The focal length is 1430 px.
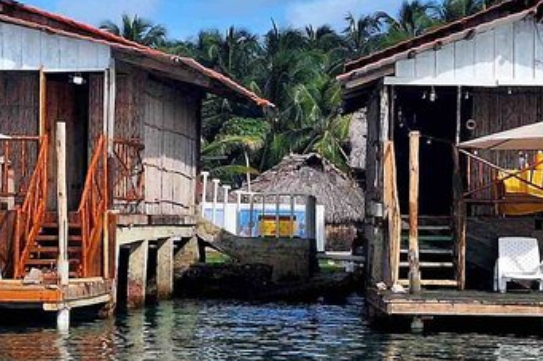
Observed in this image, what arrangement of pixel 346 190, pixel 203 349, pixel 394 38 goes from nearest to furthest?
pixel 203 349
pixel 346 190
pixel 394 38

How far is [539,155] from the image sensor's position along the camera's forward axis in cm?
2394

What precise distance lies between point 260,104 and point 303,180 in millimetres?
16743

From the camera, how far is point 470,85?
22787mm

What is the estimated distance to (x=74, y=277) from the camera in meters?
21.4

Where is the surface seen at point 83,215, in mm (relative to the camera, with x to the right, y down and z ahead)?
(-2820, 526, 21399)

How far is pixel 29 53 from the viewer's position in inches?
897

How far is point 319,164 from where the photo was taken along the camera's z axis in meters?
45.3

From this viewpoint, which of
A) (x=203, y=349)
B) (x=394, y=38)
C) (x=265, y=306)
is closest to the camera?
(x=203, y=349)

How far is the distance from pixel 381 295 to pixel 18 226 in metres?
5.64

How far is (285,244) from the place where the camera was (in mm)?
28628

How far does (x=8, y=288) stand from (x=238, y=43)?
52.2m

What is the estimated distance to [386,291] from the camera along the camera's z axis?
1965 cm

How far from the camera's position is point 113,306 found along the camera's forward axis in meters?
22.0

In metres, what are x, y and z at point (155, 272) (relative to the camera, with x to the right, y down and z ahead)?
(-2.41, 1.91, 29.54)

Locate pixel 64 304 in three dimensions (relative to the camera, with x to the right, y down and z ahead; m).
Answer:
(-2.73, 1.64, 18.80)

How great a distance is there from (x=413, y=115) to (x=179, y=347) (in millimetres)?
11788

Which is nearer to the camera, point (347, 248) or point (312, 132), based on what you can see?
point (347, 248)

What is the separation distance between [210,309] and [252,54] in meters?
45.3

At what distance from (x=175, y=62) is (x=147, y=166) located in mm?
2922

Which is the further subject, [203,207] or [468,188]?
[203,207]

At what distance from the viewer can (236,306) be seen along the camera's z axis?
26.4 m

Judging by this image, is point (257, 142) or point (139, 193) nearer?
point (139, 193)
